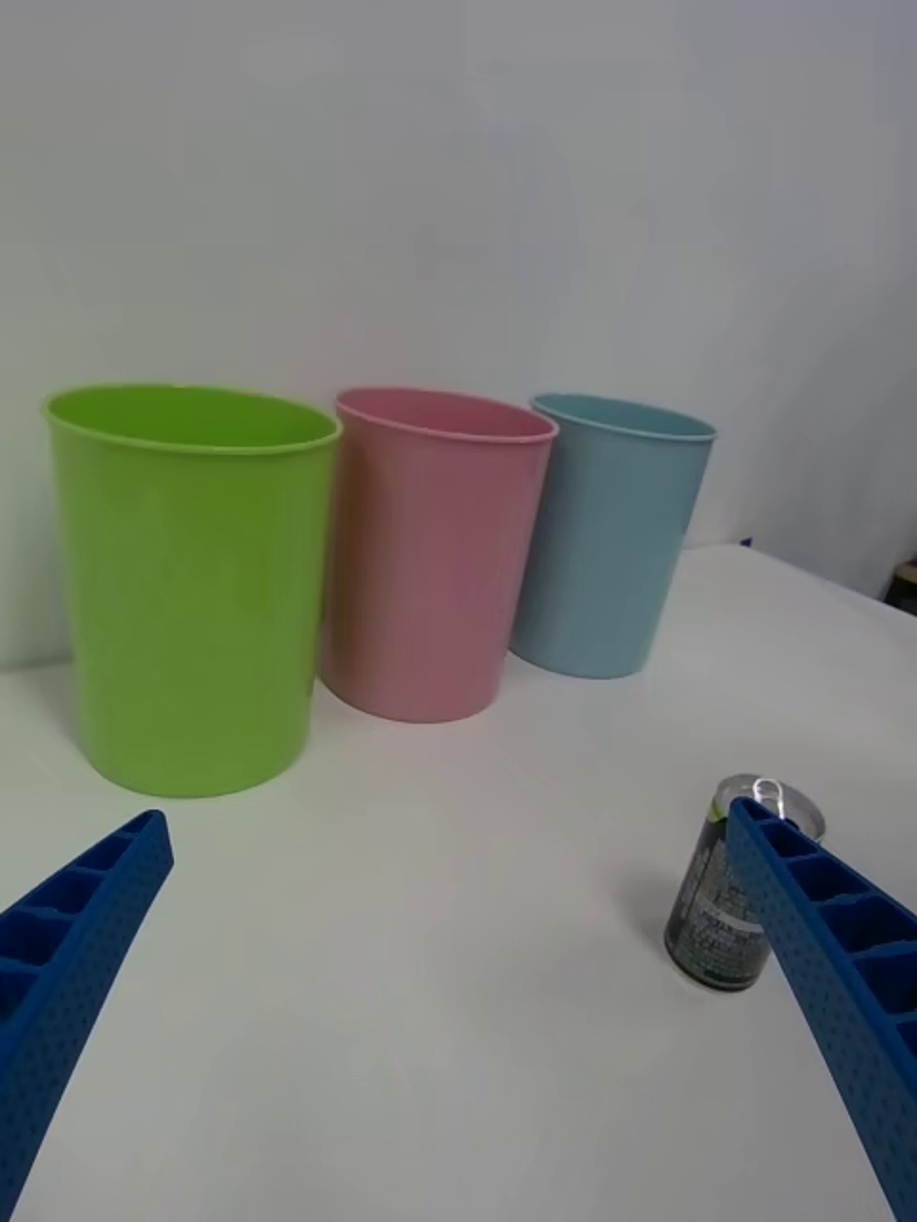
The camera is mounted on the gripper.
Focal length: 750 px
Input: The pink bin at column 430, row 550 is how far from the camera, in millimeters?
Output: roughly 489 millimeters
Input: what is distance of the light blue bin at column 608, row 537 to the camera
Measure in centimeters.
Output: roughly 58.8 centimeters
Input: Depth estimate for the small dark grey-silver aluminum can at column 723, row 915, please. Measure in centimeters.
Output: roughly 35.2 centimeters
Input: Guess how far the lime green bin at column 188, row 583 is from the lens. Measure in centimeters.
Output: roughly 39.0 centimeters
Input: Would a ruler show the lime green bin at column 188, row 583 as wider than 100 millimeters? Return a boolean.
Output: true
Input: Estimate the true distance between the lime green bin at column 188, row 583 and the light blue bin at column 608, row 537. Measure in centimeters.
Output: roughly 32.9 centimeters
